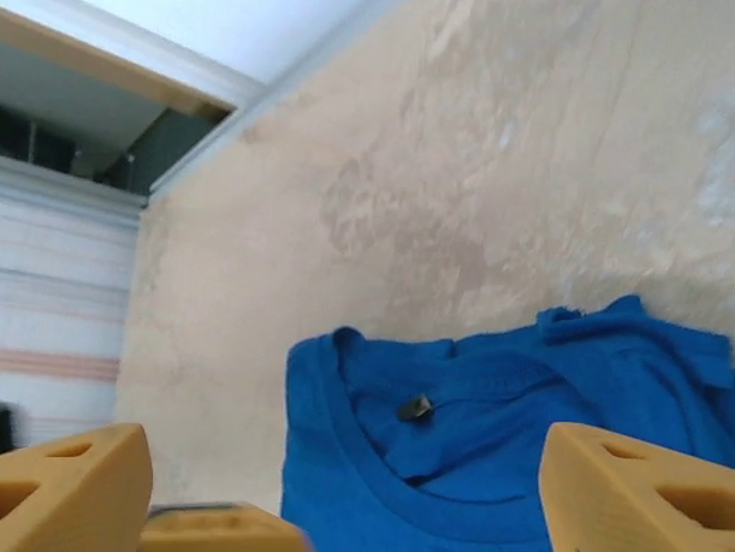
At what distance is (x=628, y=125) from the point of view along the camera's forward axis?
0.876 feet

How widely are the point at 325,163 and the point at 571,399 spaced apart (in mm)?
294

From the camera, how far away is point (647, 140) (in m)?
0.259

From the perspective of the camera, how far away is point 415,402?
294mm

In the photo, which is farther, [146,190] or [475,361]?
[146,190]

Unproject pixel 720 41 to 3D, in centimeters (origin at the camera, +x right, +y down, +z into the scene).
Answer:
(15.3, -10.2, 24.2)

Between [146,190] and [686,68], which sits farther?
[146,190]

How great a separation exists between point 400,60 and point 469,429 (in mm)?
276

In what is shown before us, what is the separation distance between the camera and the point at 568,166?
28.7 centimetres

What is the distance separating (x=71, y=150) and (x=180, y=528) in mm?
3692

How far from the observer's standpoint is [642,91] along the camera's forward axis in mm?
265

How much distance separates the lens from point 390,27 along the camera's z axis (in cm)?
42.8

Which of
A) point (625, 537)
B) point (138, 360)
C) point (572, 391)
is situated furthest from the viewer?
point (138, 360)

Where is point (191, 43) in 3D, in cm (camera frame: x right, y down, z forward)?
(-20.1, -26.7, 61.7)

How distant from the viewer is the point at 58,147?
3.256 metres

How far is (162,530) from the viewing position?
7.71 inches

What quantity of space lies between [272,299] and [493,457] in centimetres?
27.4

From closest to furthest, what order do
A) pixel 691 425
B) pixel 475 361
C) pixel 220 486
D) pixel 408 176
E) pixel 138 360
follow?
pixel 691 425
pixel 475 361
pixel 408 176
pixel 220 486
pixel 138 360

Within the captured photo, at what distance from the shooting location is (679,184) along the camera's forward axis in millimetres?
245

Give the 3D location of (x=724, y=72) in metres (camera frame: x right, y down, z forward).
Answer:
(0.152, -0.087, 0.239)

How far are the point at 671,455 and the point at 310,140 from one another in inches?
17.31

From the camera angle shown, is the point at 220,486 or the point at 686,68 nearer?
the point at 686,68

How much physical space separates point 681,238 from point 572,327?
61 mm
